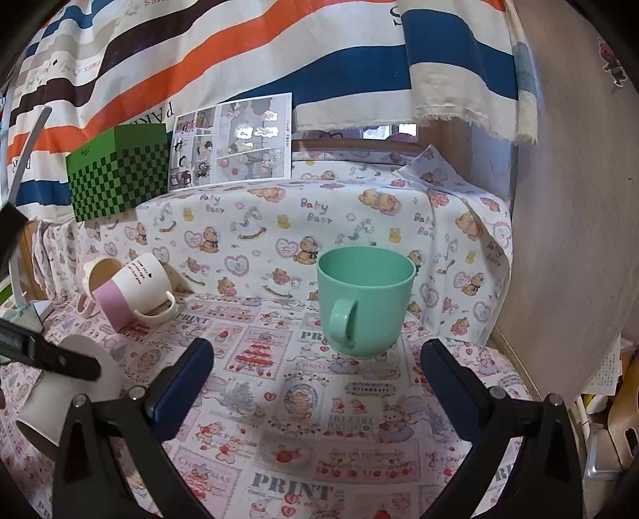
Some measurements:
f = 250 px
How wide do my fingers need to spread to hold the green cup? Report lengths in cm. Return JSON.
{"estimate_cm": 8.1}
From the printed tablecloth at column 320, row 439, how far is the green cup at column 366, row 300? Report lengths in cm. Return JSON.
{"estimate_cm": 11.4}
Give me the range from the camera to the green cup. Report lengths in cm. Return JSON.
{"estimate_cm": 18.7}
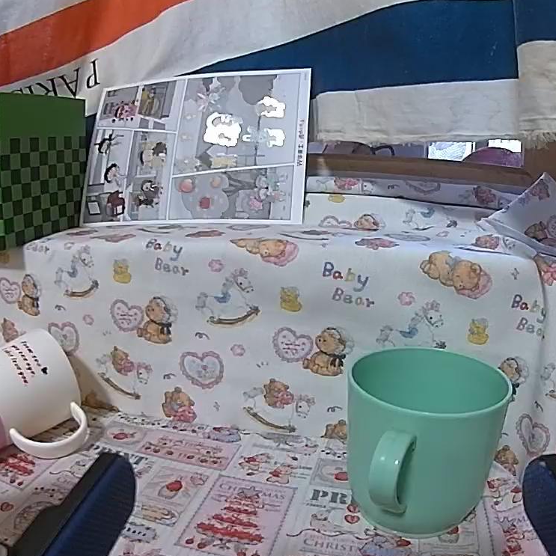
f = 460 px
Give me the range from the camera to the green cup. Report lengths in cm. Return JSON.
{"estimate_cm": 20.9}
